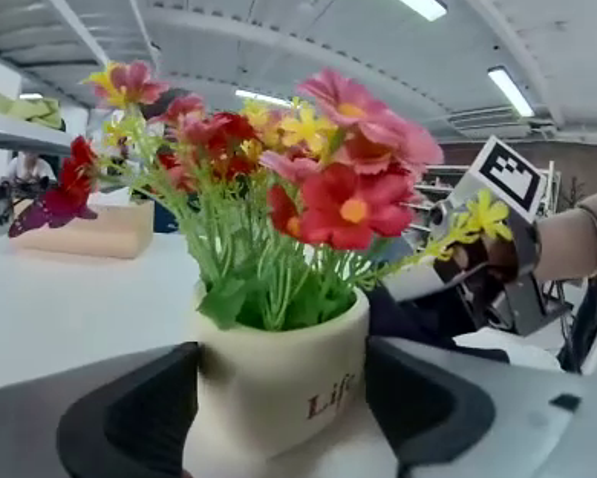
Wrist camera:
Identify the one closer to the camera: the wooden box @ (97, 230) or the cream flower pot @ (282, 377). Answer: The cream flower pot.
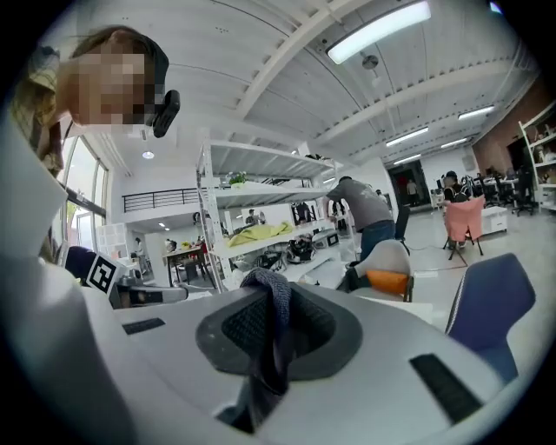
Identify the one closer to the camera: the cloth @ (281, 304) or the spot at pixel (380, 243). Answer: The cloth @ (281, 304).
